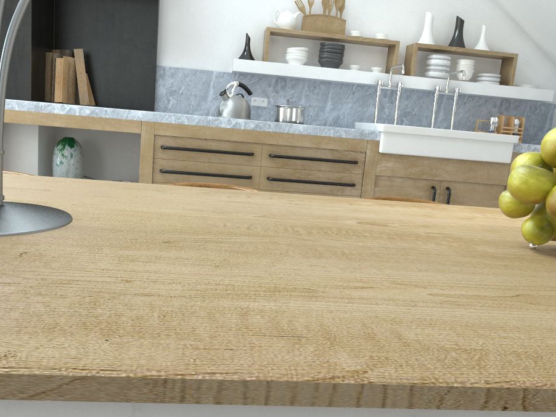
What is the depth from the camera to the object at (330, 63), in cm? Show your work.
Edge pixels: (318, 61), (342, 63)
Real span across the line of sight ≈ 19.9 cm
Span in pixels = √((342 - 318)² + (63 - 61)²) = 24 px
Focal length ≈ 550 px
Depth = focal length × real span / span in pixels = 550 × 19.9 / 24 = 456.0 cm
